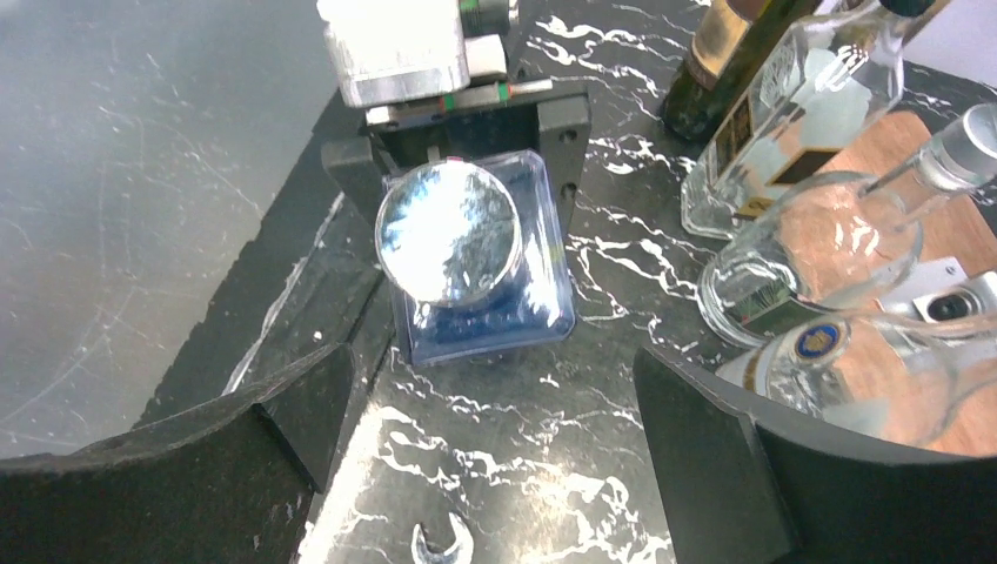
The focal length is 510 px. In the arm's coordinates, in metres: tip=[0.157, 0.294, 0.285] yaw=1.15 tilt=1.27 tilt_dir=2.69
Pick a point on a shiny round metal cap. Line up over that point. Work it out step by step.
Shiny round metal cap: pixel (448, 235)
Spot straight below the gripper: (459, 443)
Error right in the picture ≈ -0.014 m
Error up in the picture ≈ 0.021 m
Picture right, in the arm's axes = (cos(yaw), sin(yaw)) = (cos(1.15), sin(1.15)) = (0.408, 0.913)
Picture up, in the arm's axes = (-sin(yaw), cos(yaw)) = (-0.913, 0.408)
Move = error right × picture right + error up × picture up = -0.014 × (0.408, 0.913) + 0.021 × (-0.913, 0.408) = (-0.025, -0.004) m
Target = tip + move = (0.157, 0.294) + (-0.025, -0.004) = (0.132, 0.290) m
Length of the move = √((-0.025)² + (-0.004)²) = 0.025 m
Lined up already (within 0.02 m)? 0.025 ≥ 0.02, so no
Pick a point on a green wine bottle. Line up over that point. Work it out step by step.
Green wine bottle: pixel (742, 28)
Spot straight below the gripper: (459, 443)
Error right in the picture ≈ 0.211 m
Error up in the picture ≈ 0.299 m
Picture right, in the arm's axes = (cos(yaw), sin(yaw)) = (cos(1.15), sin(1.15)) = (0.408, 0.913)
Picture up, in the arm's axes = (-sin(yaw), cos(yaw)) = (-0.913, 0.408)
Move = error right × picture right + error up × picture up = 0.211 × (0.408, 0.913) + 0.299 × (-0.913, 0.408) = (-0.187, 0.315) m
Target = tip + move = (0.157, 0.294) + (-0.187, 0.315) = (-0.030, 0.609) m
Length of the move = √((-0.187)² + 0.315²) = 0.366 m
Lined up already (within 0.02 m)? 0.366 ≥ 0.02, so no
